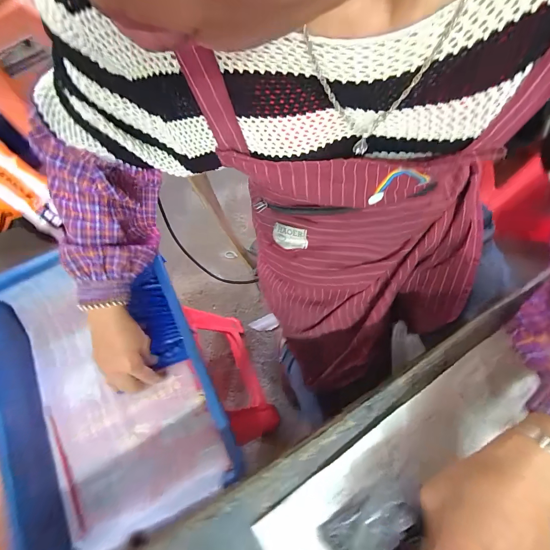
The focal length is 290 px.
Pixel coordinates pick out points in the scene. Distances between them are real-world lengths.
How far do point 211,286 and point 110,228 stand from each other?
66.5 centimetres

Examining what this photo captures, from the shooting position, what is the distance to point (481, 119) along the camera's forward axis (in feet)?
0.684

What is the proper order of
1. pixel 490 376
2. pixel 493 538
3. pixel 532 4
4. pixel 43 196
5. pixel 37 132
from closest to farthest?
1. pixel 532 4
2. pixel 493 538
3. pixel 490 376
4. pixel 37 132
5. pixel 43 196

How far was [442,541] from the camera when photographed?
0.191 meters

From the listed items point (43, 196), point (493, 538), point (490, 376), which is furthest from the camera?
point (43, 196)

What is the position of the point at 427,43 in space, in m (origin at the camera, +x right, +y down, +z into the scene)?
(0.086, -0.129, 0.169)

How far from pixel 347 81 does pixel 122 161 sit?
0.783 ft

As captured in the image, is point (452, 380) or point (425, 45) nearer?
point (425, 45)

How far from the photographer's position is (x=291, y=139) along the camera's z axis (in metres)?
0.234

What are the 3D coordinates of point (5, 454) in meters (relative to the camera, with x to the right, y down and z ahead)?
(-0.349, 0.233, 0.371)

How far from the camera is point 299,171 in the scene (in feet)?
1.050

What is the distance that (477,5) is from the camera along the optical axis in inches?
6.06

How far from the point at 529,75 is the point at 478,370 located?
0.246 meters

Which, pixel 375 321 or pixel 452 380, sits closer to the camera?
pixel 452 380

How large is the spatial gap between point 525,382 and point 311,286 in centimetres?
25.8

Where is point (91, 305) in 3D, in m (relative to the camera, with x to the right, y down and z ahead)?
(-0.234, 0.040, 0.373)

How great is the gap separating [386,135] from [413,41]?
0.241 ft

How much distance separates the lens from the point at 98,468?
416 millimetres

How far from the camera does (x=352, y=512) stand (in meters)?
0.251

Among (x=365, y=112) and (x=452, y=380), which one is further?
(x=452, y=380)

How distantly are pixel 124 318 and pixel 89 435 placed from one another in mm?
203

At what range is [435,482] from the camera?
22.2cm

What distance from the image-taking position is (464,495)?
0.198 meters
